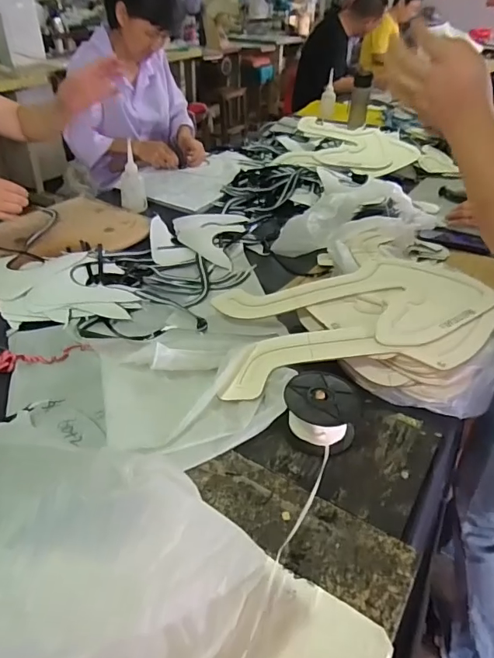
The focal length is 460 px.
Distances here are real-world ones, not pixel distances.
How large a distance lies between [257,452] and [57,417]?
28.5cm

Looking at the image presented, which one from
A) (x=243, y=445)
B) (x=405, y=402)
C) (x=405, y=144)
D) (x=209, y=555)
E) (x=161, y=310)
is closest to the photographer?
(x=209, y=555)

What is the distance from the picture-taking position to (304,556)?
1.548 feet

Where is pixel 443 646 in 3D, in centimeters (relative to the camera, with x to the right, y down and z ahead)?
(44.1, 71.5, 103.2)

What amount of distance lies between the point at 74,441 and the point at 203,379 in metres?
0.21

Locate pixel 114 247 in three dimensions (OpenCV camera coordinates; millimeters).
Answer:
(-290, -178, 1006)

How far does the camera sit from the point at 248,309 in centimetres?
80.4

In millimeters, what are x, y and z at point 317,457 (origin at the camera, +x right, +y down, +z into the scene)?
(89, 164, 584)

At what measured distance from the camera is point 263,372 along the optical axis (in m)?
0.66

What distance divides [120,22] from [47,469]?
130.7 cm

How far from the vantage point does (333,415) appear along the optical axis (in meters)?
0.57

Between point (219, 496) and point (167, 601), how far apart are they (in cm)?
20.2

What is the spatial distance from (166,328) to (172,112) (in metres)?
1.07

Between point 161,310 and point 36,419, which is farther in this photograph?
point 161,310

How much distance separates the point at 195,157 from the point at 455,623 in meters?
1.41

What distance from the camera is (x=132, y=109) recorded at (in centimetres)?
140.6

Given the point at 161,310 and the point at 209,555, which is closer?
the point at 209,555

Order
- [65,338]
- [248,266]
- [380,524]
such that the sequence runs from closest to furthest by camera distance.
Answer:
[380,524], [65,338], [248,266]

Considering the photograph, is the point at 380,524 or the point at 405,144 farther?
the point at 405,144

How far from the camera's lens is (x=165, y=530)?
0.36 meters

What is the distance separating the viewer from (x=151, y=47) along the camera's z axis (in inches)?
50.78

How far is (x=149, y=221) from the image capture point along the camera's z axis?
1.12 m

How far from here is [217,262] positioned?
1007 mm
